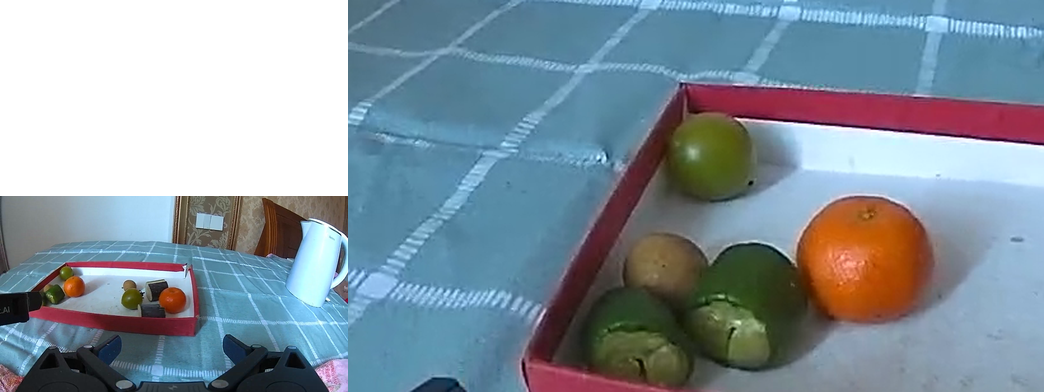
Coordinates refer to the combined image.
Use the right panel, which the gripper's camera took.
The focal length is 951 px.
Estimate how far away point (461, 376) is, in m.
0.28
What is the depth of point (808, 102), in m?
0.39
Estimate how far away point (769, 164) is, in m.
0.40
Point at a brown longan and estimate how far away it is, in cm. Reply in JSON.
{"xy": [665, 265], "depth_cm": 29.3}
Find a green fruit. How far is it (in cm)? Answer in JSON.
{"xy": [710, 157], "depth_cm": 36.0}
